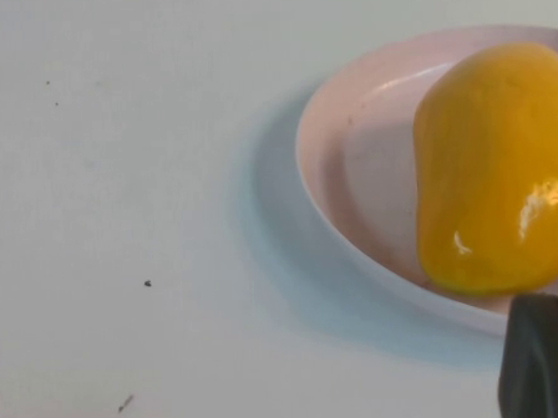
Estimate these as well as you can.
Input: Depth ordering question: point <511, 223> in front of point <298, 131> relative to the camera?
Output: yep
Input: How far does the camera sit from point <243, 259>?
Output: 29.7 cm
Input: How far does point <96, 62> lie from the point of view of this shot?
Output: 40.8 cm
